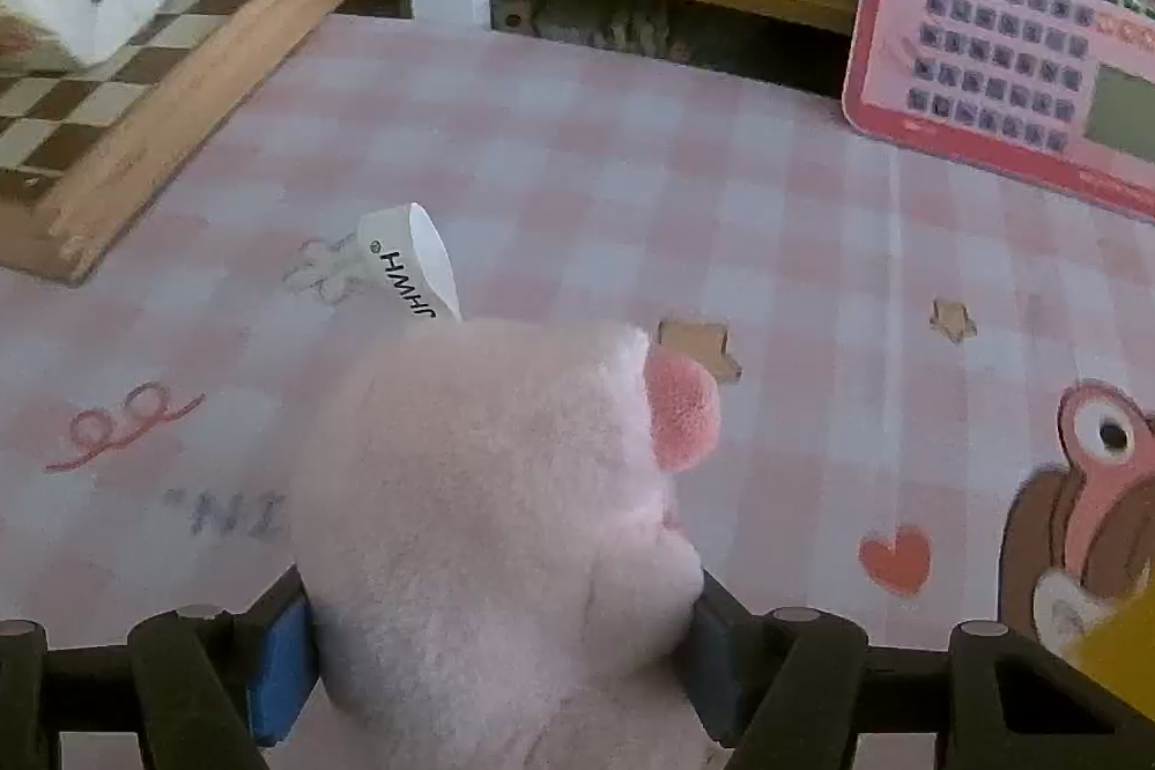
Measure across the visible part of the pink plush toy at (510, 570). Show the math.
Physical size ≈ 5.6 cm
Endpoints: (299, 572), (702, 570)
Size in the image = √((702 − 299)² + (572 − 570)²) = 403 px
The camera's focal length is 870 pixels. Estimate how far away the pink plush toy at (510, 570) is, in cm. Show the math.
Depth = focal length × physical size / size in the image = 870 × 5.6 / 403 = 12.1 cm
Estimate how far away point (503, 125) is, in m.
0.392
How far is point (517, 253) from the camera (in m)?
0.340
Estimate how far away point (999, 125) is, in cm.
34.9
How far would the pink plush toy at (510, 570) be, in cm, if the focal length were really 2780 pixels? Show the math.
Depth = focal length × physical size / size in the image = 2780 × 5.6 / 403 = 38.6 cm
